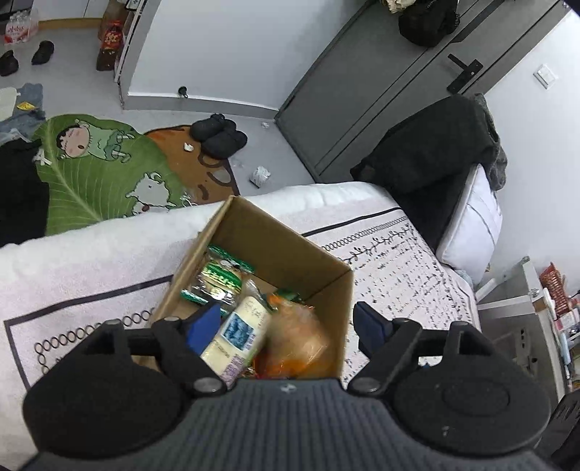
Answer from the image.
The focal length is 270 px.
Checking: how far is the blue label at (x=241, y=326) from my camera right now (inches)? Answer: ~9.2 in
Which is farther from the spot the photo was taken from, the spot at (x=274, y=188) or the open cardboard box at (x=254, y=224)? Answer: the spot at (x=274, y=188)
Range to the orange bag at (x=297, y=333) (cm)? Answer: ~23.5 cm
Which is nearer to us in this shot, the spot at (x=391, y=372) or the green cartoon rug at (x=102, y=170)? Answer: the spot at (x=391, y=372)
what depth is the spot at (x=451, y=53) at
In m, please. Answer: ~0.770 m
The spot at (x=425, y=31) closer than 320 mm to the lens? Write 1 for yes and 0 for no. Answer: 0
